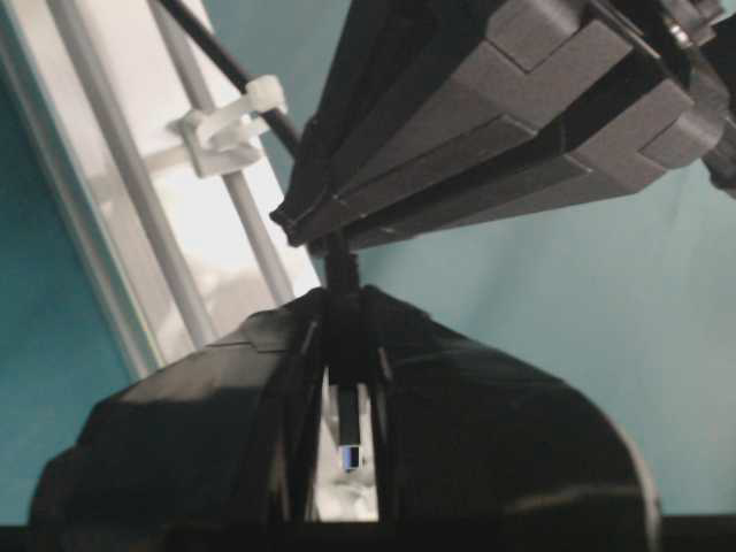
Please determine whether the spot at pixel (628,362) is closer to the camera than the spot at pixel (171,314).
No
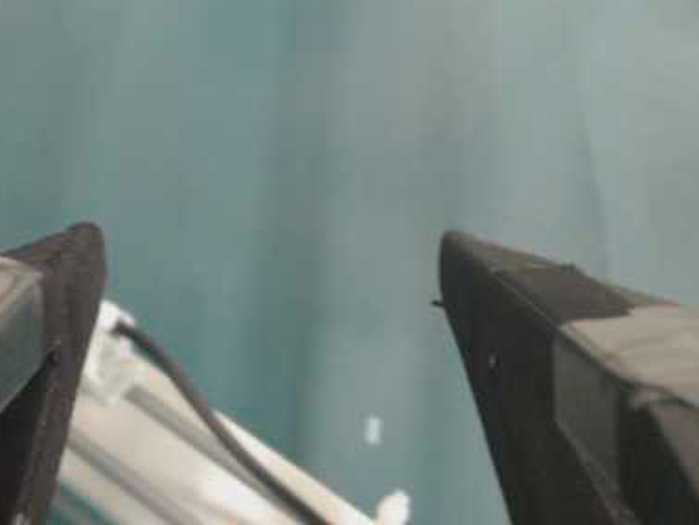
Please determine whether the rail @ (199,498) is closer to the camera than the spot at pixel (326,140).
Yes
